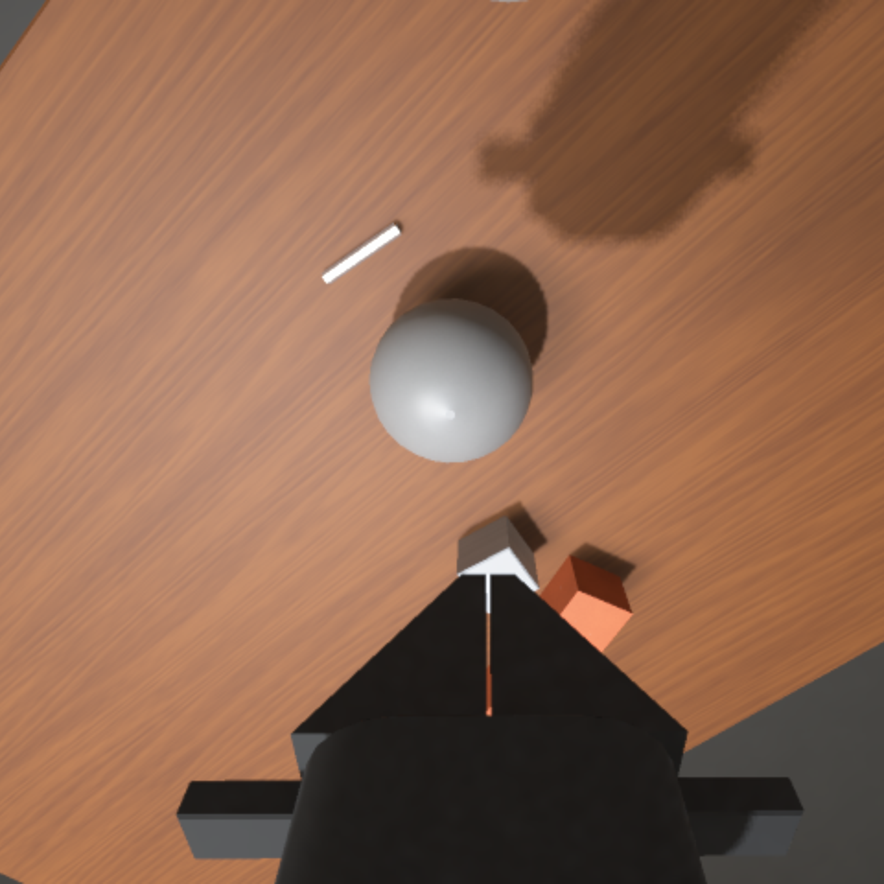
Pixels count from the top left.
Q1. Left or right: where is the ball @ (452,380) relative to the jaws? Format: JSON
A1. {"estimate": "left"}

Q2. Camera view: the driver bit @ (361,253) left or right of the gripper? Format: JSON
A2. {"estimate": "left"}

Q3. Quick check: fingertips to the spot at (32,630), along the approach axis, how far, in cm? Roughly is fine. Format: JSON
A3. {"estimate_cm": 15}

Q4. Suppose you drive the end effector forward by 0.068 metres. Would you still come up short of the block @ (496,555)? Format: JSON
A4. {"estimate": true}

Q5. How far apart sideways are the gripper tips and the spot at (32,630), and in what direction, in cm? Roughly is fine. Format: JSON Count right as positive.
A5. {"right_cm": -25}

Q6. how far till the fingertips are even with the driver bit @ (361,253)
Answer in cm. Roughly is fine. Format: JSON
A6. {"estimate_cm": 16}

